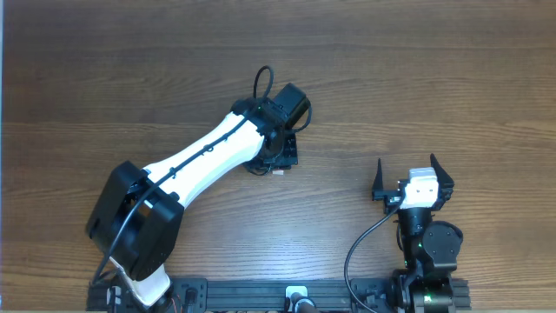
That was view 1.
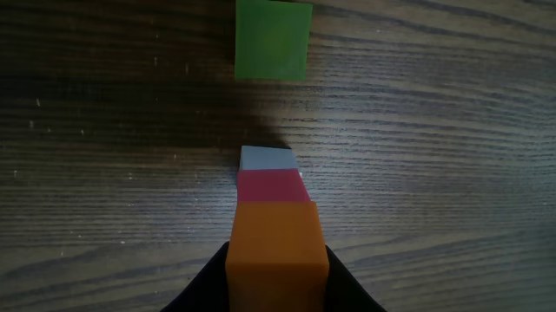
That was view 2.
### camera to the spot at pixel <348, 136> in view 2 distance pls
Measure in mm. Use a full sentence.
Relative to the camera, the spot at pixel <348, 136> in view 2 sits at a depth of 144 mm.

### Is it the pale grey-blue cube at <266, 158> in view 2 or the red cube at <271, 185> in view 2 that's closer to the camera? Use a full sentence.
From the camera's viewpoint, the closer of the pale grey-blue cube at <266, 158> in view 2 and the red cube at <271, 185> in view 2 is the red cube.

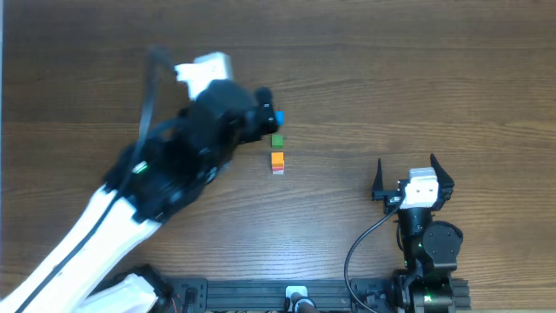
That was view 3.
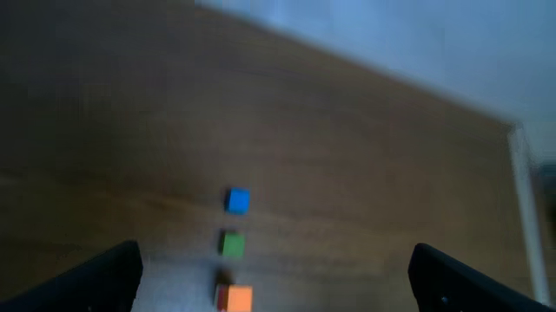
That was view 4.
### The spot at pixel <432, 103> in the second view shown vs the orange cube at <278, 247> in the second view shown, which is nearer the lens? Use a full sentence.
Comparing how far the spot at pixel <432, 103> in the second view shown and the orange cube at <278, 247> in the second view shown are from the camera, the nearer is the orange cube at <278, 247> in the second view shown.

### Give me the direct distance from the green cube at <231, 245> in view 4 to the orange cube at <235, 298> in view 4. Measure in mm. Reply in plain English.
Straight-line distance, the green cube at <231, 245> in view 4 to the orange cube at <235, 298> in view 4: 76 mm.

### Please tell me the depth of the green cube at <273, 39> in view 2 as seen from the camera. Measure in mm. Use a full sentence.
The depth of the green cube at <273, 39> in view 2 is 96 mm.

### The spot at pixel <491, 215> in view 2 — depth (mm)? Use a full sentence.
Looking through the camera, the spot at pixel <491, 215> in view 2 is about 180 mm away.

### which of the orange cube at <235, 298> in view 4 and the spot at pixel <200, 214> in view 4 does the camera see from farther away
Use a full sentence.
Between the spot at pixel <200, 214> in view 4 and the orange cube at <235, 298> in view 4, the one that lies farther from the camera is the spot at pixel <200, 214> in view 4.

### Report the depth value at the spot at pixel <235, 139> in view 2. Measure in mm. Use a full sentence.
Measured from the camera, the spot at pixel <235, 139> in view 2 is 137 mm away.

